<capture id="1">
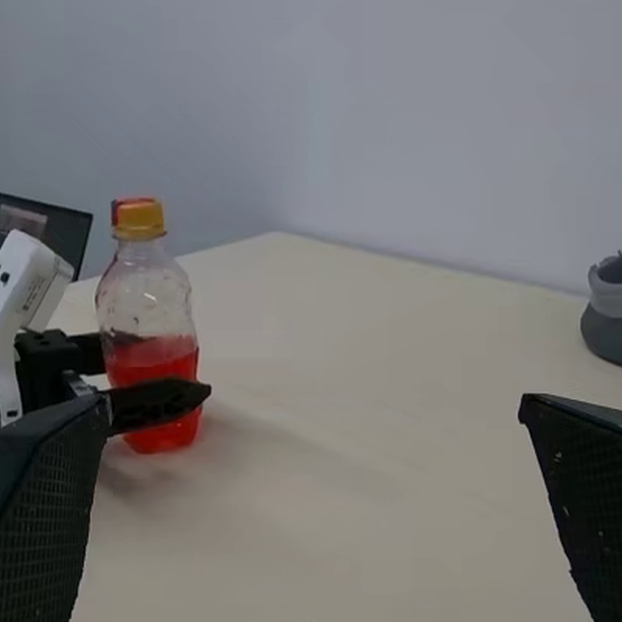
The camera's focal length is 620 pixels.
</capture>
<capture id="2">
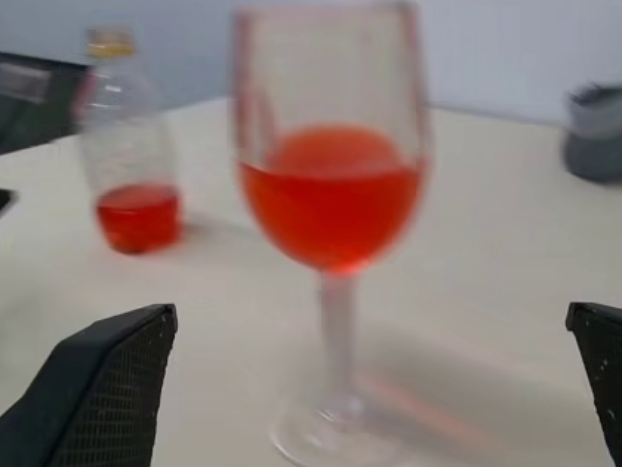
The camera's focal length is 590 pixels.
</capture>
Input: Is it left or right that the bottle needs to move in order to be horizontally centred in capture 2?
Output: right
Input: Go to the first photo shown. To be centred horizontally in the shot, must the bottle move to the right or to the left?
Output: right
